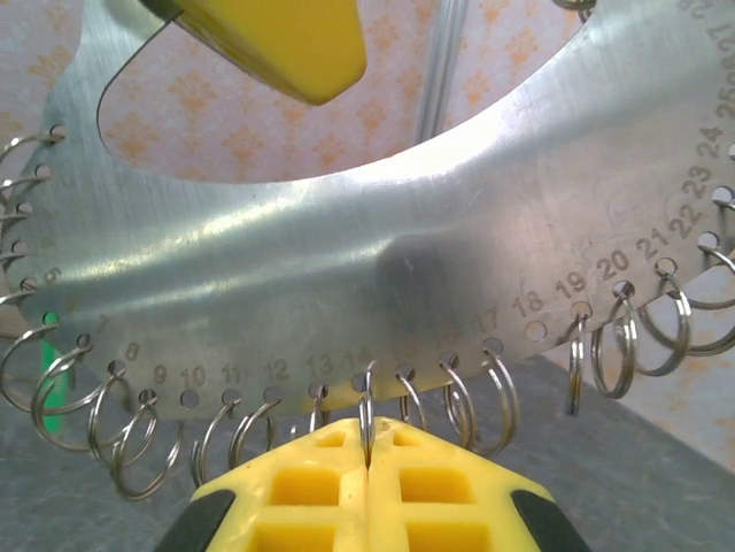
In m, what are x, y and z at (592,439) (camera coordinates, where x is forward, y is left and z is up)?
(0.487, -0.240, -0.183)

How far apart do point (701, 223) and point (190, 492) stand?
1.250 feet

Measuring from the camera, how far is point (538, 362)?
628mm

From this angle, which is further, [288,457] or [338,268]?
[338,268]

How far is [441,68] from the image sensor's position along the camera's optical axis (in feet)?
2.493

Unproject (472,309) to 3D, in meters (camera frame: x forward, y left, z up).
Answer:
(0.103, -0.023, -0.009)

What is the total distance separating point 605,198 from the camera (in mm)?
104

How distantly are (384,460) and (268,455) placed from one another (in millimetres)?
19

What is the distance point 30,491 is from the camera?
33.3 cm

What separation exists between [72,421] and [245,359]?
0.398 m

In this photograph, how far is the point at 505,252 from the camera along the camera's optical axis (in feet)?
0.339

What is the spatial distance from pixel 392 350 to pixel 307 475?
0.038 m

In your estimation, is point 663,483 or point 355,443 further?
point 663,483

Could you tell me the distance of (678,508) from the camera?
1.351ft

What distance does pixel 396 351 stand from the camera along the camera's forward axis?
0.103m

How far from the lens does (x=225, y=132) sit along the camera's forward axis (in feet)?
2.051

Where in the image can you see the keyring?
(366, 423)
